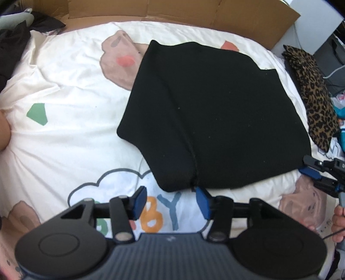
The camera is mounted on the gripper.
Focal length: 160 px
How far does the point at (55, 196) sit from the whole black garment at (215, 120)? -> 0.256 m.
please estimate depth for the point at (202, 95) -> 0.233 m.
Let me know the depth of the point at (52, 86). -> 0.213 m.
